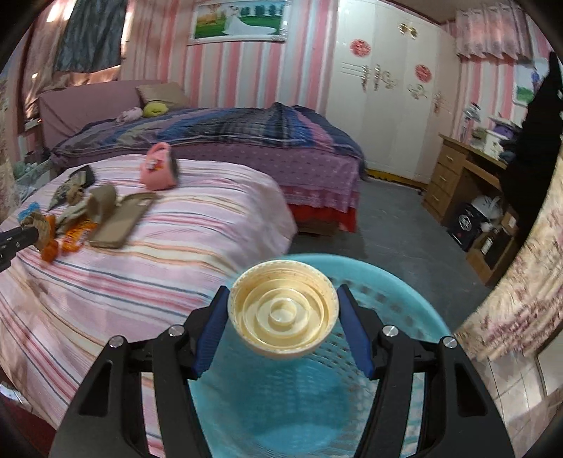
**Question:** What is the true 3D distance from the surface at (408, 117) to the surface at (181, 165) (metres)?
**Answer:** It comes to 2.336m.

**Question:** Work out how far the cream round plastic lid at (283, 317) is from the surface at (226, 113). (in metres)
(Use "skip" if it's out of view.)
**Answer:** I'd say 1.633m.

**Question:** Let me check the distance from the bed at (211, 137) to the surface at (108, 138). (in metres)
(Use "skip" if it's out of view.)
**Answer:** Roughly 0.736m.

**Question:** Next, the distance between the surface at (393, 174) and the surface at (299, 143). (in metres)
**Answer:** The distance is about 1.817m.

